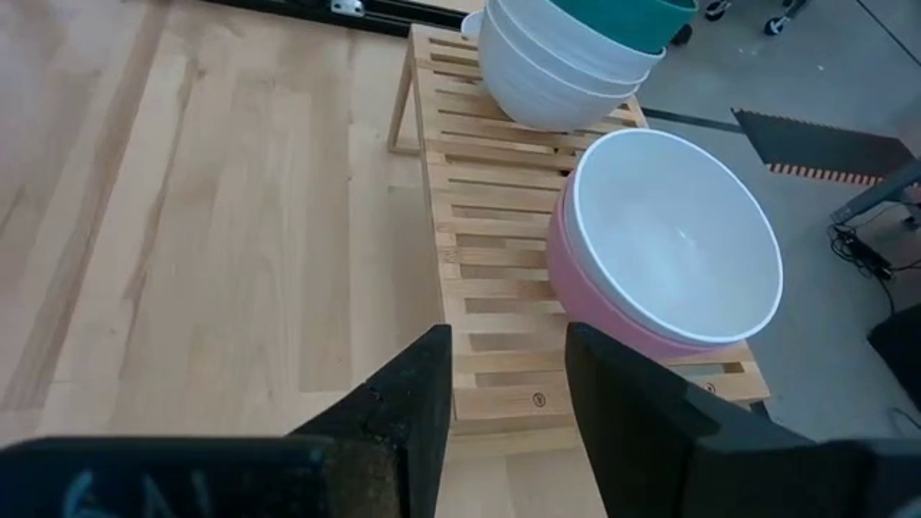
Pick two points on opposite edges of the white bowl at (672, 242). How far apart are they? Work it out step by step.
Real size ≈ 14.6 cm
Edges: (586, 151), (762, 327)
Size in the image = √((762 − 586)² + (327 − 151)²) = 249 px
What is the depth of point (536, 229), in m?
0.37
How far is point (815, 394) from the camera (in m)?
1.69
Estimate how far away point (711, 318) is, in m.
0.29
